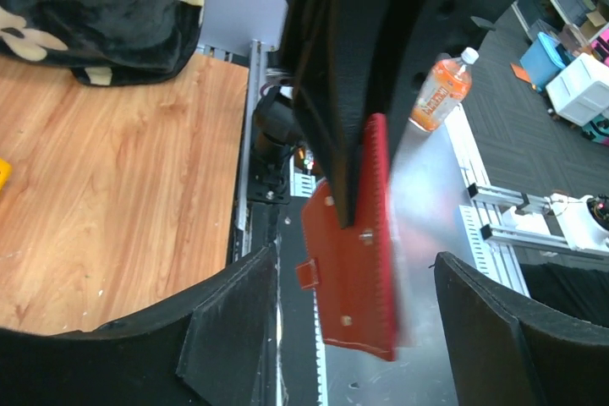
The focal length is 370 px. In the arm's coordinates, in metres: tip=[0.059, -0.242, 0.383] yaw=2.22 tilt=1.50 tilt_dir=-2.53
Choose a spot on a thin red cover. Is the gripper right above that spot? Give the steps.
Thin red cover: at (345, 270)
Where the gripper would land: (226, 389)
Error right in the image: about 0.013 m
Error up in the image: about 0.011 m
Image right, in the arm's axes = (cos(yaw), sin(yaw)) = (cos(2.22), sin(2.22)) = (-0.605, 0.797)
Image up, in the arm's axes = (-sin(yaw), cos(yaw)) = (-0.797, -0.605)
Move = error right * image right + error up * image up = 0.013 * (-0.605, 0.797) + 0.011 * (-0.797, -0.605) = (-0.017, 0.004) m
Target = tip + move = (0.059, -0.242) + (-0.017, 0.004) = (0.042, -0.238) m
Length of the move = sqrt((-0.017)^2 + 0.004^2) = 0.017 m
Lined up (within 0.02 m)? 0.017 < 0.02, so yes
